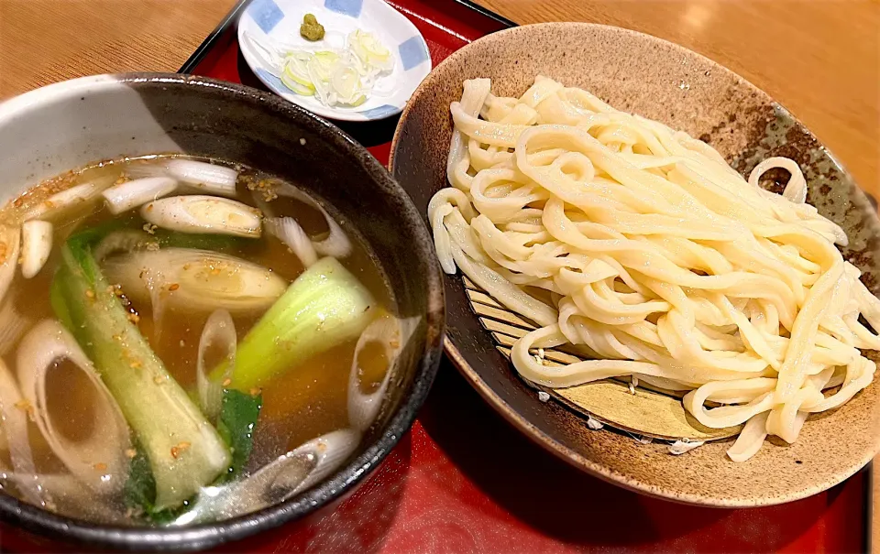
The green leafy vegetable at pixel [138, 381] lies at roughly 0.27m from the camera.
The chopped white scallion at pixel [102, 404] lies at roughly 0.26m from the camera.
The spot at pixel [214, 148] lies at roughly 0.32m from the camera.
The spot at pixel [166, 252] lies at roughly 0.30m from the camera.
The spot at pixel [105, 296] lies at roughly 0.28m from the camera.
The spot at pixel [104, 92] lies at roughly 0.28m from the camera.
